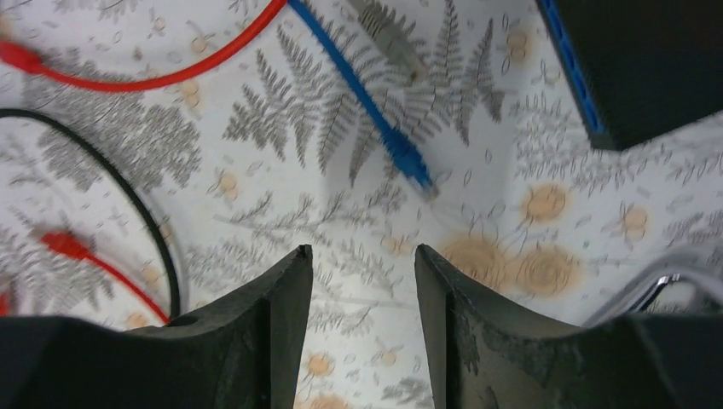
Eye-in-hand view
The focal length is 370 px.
> The spot at pixel (466, 342) and the spot at pixel (2, 236): which one is nearer to the camera?
The nearer one is the spot at pixel (466, 342).
> The spot at pixel (559, 132) and the spot at pixel (454, 340): which one is nearer to the camera?
The nearer one is the spot at pixel (454, 340).
> The spot at pixel (551, 66) — depth?
17.9 cm.
> How far away does the spot at pixel (676, 242) sit from the point where this was shot?
I'd estimate 18.7 cm.
